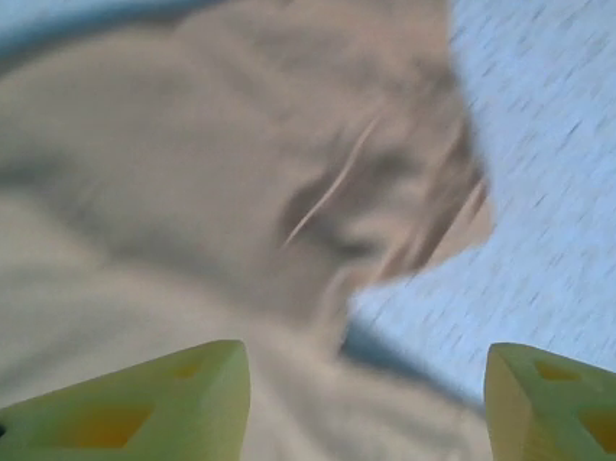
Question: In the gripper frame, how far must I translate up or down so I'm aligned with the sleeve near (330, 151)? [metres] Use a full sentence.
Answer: The TCP, moving up or down in the gripper's frame to center on the sleeve near (330, 151), needs to go 0.027 metres down.

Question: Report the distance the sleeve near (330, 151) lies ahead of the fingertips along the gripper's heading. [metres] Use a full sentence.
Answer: The approach-axis offset between the TCP and the sleeve near (330, 151) is 0.139 metres.

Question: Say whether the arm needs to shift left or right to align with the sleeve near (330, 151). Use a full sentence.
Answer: Relative to the gripper, the sleeve near (330, 151) is on the left.

